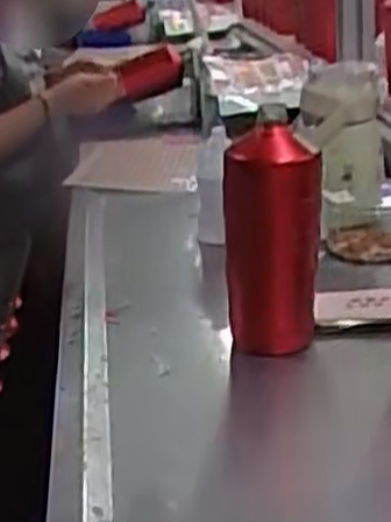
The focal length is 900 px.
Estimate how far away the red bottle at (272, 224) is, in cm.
82.2
